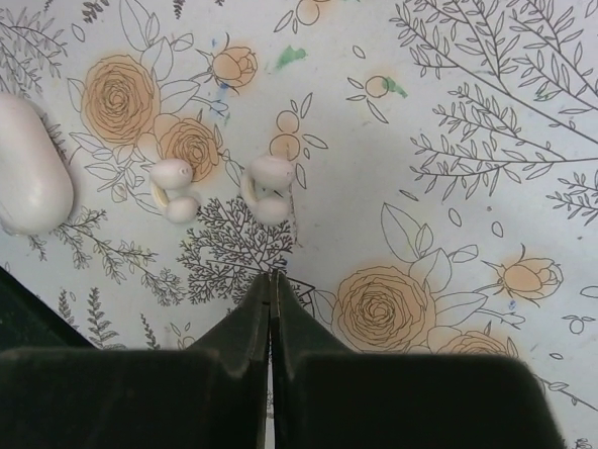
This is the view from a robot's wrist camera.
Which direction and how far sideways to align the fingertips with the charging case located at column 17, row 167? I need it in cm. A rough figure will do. 11 centimeters left.
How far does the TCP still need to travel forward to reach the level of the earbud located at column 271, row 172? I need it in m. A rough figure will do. 0.03 meters.
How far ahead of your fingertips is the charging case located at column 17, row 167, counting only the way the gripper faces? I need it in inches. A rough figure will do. 2 inches.
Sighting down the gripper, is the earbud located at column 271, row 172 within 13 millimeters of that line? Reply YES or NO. NO.
